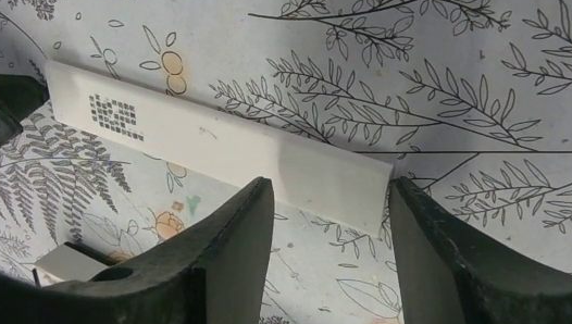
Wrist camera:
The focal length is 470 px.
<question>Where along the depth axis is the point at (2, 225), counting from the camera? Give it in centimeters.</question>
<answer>From where the picture was taken, the point at (2, 225) is about 30.2 cm away.</answer>
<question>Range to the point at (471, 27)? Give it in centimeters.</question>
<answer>The point at (471, 27) is at a depth of 11.7 cm.</answer>
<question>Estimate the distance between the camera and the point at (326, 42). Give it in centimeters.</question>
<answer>The point at (326, 42) lies at roughly 14.0 cm from the camera.</answer>
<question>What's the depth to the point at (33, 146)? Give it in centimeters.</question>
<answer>The range from the camera to the point at (33, 146) is 24.5 cm.</answer>
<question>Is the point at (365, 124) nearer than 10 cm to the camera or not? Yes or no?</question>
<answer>no</answer>
